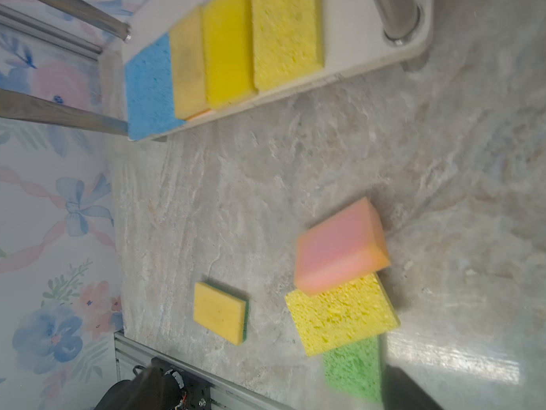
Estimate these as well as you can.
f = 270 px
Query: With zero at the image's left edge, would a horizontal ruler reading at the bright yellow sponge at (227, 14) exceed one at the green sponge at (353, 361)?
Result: no
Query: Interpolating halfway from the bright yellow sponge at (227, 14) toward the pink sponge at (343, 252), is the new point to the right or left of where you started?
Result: right
